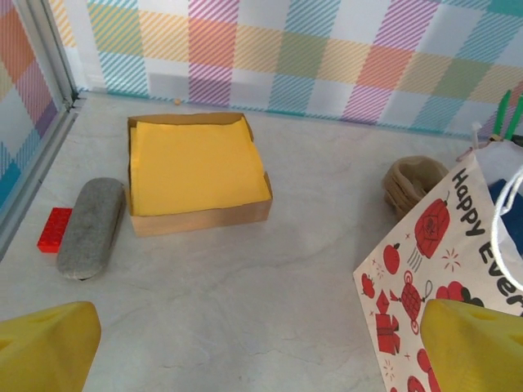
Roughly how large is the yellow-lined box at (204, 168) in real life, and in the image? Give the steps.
True size ≈ 22.1 cm
Opposite edges: (128, 177), (262, 162)
Size in the image = sqrt((262 - 128)^2 + (177 - 162)^2) = 135 px
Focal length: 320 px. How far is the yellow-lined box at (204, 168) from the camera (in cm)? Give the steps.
Distance = focal length * true size / size in the image = 320 * 22.1 / 135 = 52.4 cm
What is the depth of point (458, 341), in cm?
7.8
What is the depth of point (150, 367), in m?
0.375
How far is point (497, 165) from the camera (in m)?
0.329
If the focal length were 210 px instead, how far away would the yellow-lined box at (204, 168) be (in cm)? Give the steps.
Distance = focal length * true size / size in the image = 210 * 22.1 / 135 = 34.4 cm
